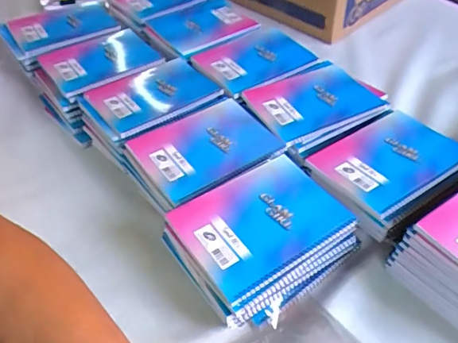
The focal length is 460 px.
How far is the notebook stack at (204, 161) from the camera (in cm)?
71.2
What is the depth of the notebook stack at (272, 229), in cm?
60.4
